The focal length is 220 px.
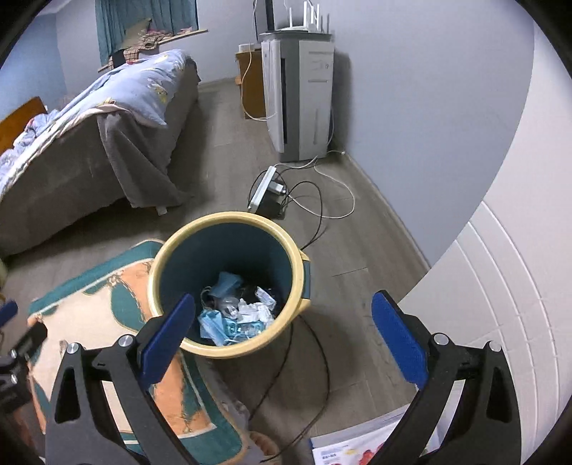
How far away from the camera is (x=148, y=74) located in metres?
0.65

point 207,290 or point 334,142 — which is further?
point 334,142

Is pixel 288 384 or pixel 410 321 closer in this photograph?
pixel 410 321

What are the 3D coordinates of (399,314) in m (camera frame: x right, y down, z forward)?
(0.050, 0.035, 0.081)

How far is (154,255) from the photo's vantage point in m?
0.39

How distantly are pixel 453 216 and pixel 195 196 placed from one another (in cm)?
89.2

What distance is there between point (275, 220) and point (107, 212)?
0.83 meters

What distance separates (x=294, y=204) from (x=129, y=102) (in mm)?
705

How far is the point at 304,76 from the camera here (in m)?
0.68

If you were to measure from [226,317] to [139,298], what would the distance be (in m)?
0.18

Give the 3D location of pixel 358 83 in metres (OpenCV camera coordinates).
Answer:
(0.276, -0.551, 0.634)

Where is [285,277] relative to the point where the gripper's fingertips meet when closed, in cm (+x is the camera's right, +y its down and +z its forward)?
(0.4, 4.1, 26.8)

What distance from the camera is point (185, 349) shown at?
9.63 inches

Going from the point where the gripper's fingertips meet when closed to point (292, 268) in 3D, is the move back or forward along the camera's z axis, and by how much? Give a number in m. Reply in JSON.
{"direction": "forward", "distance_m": 0.204}

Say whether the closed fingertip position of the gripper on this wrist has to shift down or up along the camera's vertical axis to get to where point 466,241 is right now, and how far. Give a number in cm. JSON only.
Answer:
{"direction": "up", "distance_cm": 2.5}

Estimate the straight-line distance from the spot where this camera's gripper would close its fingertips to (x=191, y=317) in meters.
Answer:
0.06

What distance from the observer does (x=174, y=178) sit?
0.94 m

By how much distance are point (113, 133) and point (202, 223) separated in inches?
18.65

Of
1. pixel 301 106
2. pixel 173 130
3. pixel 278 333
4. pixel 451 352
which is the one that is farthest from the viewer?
pixel 173 130

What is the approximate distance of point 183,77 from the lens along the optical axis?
1.11m

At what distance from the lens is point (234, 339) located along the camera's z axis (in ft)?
1.26

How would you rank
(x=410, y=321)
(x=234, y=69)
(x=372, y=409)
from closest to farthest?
(x=410, y=321) → (x=372, y=409) → (x=234, y=69)

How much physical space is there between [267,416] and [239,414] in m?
0.13

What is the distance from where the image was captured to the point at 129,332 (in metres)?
0.28

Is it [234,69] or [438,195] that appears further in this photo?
[234,69]

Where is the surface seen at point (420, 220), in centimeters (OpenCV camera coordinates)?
(39.1, -3.9, 54.0)

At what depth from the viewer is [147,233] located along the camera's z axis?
28.61 inches
